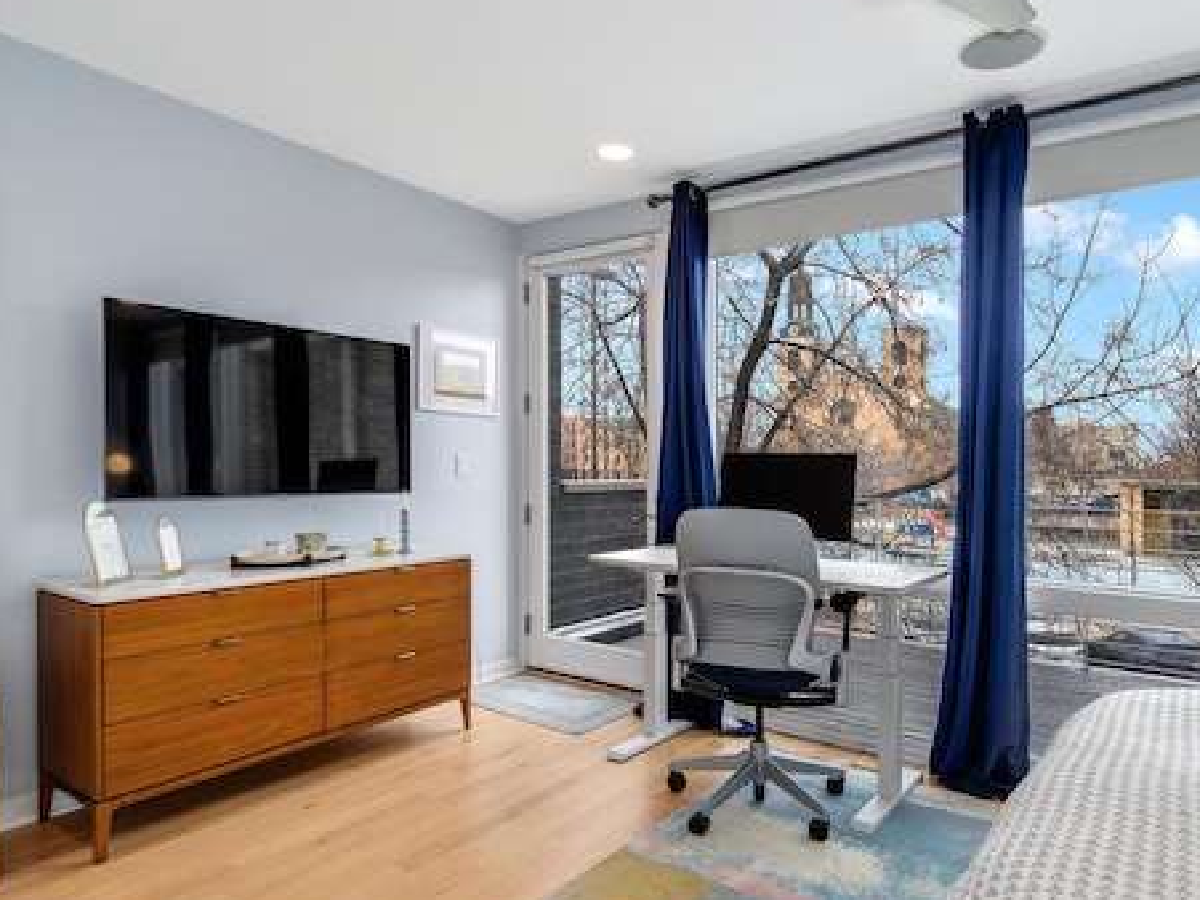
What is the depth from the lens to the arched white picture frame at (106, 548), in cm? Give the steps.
Edges: (94, 501), (113, 583)
Physical size across the view ≈ 26.8 cm
Apparent size = √((113 − 94)² + (583 − 501)²) = 84 px
Focal length ≈ 820 px
Distance = focal length × physical size / apparent size = 820 × 26.8 / 84 = 261.6 cm
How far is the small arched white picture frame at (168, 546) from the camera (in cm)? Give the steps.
Edges: (164, 516), (174, 576)
Physical size across the view ≈ 20.4 cm
Apparent size = √((174 − 164)² + (576 − 516)²) = 61 px
Distance = focal length × physical size / apparent size = 820 × 20.4 / 61 = 274.2 cm
